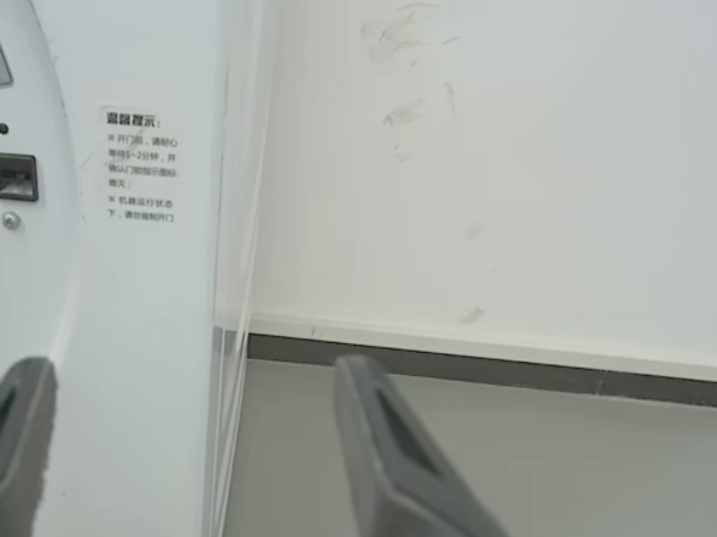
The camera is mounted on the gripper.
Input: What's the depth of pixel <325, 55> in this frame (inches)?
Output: 34.2in.
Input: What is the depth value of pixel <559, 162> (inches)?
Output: 36.8in, roughly.
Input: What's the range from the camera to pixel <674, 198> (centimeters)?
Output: I'd say 96.0cm.
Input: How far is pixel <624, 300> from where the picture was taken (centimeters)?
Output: Its depth is about 102.5cm.
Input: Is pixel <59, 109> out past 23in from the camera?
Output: Nope.
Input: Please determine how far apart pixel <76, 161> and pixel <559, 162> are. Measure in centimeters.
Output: The distance is about 73.9cm.
